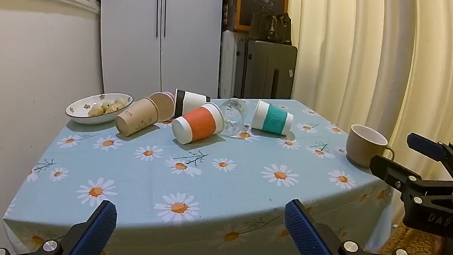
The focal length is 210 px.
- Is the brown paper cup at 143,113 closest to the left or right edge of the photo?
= left
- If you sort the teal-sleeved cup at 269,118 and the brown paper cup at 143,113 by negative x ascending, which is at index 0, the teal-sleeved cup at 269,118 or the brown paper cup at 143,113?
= the teal-sleeved cup
